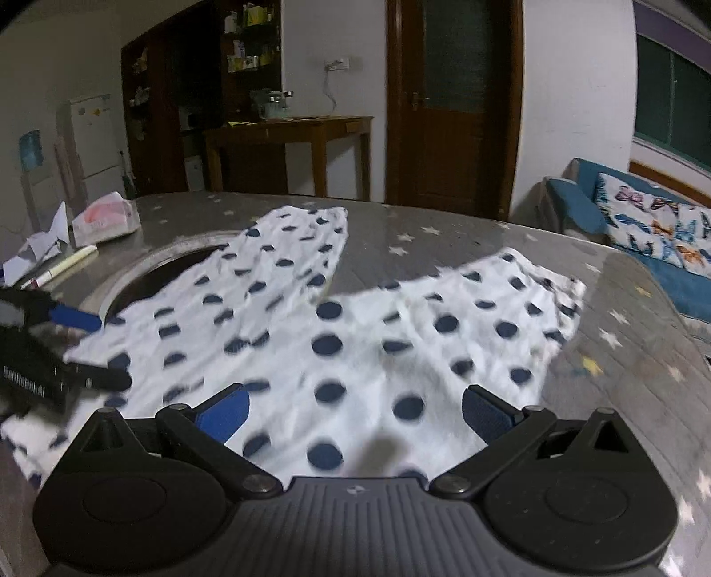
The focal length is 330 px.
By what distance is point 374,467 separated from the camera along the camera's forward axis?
16.8 centimetres

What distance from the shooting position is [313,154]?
1.439m

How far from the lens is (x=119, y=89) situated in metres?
2.335

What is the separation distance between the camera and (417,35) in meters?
1.612

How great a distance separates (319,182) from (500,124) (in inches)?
51.81

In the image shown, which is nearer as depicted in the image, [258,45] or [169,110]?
[258,45]

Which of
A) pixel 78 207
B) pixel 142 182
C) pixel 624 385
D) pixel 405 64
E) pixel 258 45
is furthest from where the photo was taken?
pixel 142 182

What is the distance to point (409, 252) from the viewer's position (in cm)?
39.4

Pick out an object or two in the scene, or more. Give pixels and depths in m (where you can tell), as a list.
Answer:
- pink tissue pack (105, 218): 0.432 m
- pen (67, 266)
- wooden side table (289, 133): 1.414 m
- trousers (356, 329): 0.258 m

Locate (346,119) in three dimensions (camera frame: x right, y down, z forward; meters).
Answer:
(-0.041, -1.004, 1.562)

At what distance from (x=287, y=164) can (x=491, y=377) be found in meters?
2.467

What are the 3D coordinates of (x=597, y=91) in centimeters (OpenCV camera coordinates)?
(144.6, -127.9, 122.4)

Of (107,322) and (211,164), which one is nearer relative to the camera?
(107,322)

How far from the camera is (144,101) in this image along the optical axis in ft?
8.258

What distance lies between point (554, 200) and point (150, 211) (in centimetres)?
157.4

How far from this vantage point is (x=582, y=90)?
1.272 metres

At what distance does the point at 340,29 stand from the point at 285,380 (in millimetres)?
2361

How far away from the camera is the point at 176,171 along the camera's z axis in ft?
9.974
